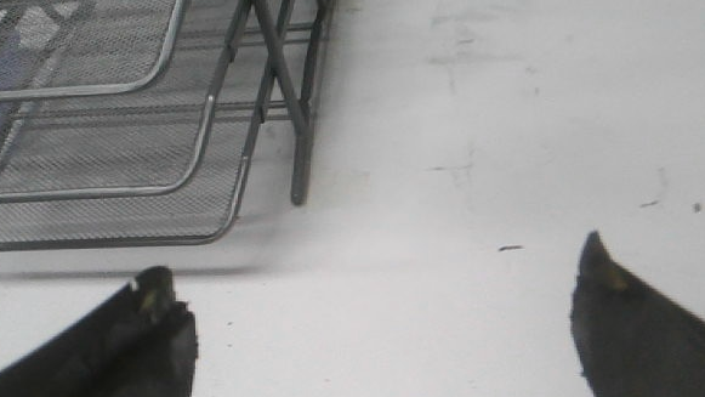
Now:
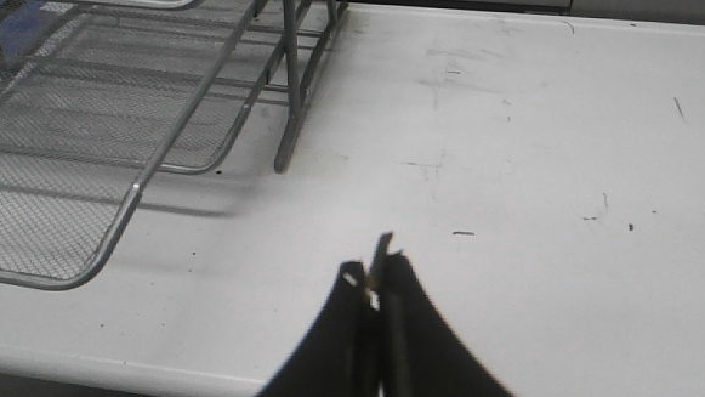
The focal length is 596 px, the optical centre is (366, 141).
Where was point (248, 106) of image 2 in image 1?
[247, 157]
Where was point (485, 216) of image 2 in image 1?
[531, 222]
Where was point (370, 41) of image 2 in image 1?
[368, 20]
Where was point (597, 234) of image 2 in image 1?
[659, 223]
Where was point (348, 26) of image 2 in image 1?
[341, 4]
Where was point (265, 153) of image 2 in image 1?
[280, 183]
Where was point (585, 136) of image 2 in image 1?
[626, 97]
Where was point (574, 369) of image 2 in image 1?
out of view
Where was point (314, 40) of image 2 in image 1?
[307, 34]
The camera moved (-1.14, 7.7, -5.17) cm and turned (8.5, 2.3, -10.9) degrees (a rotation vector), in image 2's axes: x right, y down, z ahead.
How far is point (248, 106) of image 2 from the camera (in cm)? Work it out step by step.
In image 1: (247, 157)
Lens distortion: small
Without the rotation = (247, 157) rotated by (-8.5, -2.3, 10.9) degrees = (211, 221)
Shift in y = 221 - 106 = 115 px
Pixels from centre = 221 - 141 = 80 px
Depth = (focal length * move down - pixels from centre * move ahead) / shift = (596 * 7.7 - 80 * (-5.17)) / 115 = (4589.2 - (-413.6)) / 115 = 5002.8 / 115 = 43.5 cm
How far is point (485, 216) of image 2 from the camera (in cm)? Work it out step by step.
In image 1: (531, 222)
Lens distortion: small
Without the rotation = (531, 222) rotated by (-8.5, -2.3, 10.9) degrees = (484, 342)
Shift in y = 342 - 216 = 126 px
Pixels from centre = 342 - 141 = 201 px
Depth = (focal length * move down - pixels from centre * move ahead) / shift = (596 * 7.7 - 201 * (-5.17)) / 126 = (4589.2 - (-1039.17)) / 126 = 5628.37 / 126 = 44.7 cm
